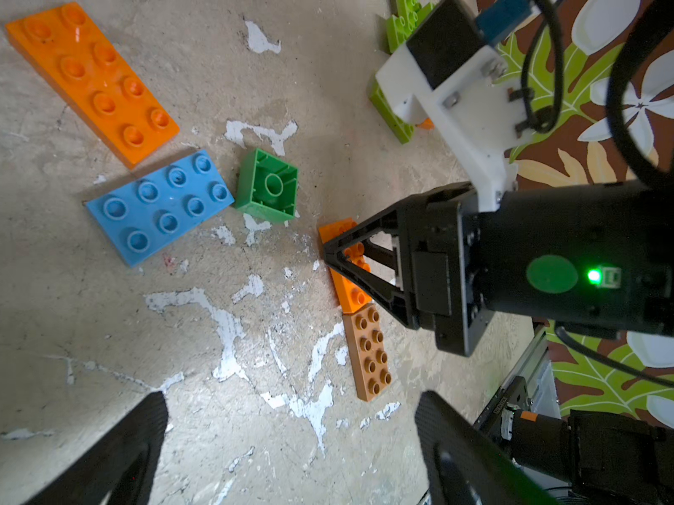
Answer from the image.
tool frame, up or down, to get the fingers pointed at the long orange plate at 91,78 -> Up.
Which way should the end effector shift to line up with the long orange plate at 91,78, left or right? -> Left.
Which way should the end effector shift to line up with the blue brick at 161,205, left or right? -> Left.
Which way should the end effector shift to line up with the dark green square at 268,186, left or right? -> Left.
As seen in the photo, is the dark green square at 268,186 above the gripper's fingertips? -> Yes.
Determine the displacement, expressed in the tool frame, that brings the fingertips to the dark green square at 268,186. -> Left by 16 mm, up by 41 mm and forward by 109 mm.
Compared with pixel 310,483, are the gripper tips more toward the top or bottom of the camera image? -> Top.
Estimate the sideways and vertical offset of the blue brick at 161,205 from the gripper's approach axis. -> Left by 66 mm and up by 43 mm.
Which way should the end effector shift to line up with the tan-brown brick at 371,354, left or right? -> Right.
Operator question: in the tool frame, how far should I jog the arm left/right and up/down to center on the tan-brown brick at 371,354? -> Right by 61 mm and down by 84 mm.
